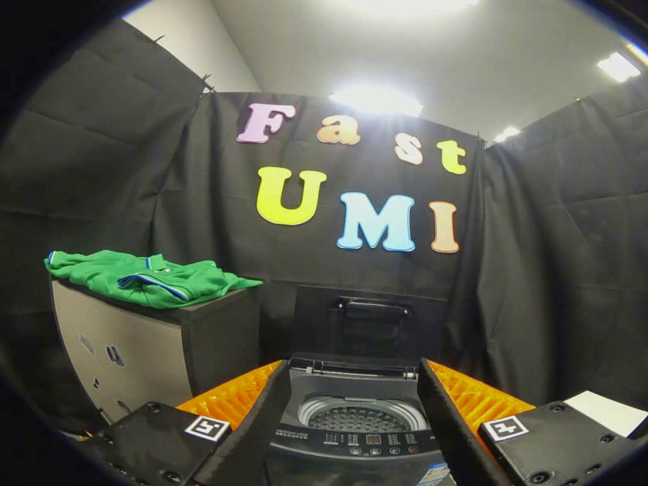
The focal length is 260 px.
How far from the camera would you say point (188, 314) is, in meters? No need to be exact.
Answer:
Somewhere near 0.26 meters.
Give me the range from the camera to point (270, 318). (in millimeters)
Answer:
I'd say 1048 millimeters.
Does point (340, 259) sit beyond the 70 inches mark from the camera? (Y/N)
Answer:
N.
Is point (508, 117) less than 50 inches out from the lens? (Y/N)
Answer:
N.
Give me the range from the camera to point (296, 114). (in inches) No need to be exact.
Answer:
Roughly 48 inches.
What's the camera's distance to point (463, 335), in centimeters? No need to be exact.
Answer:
About 110 centimeters from the camera.
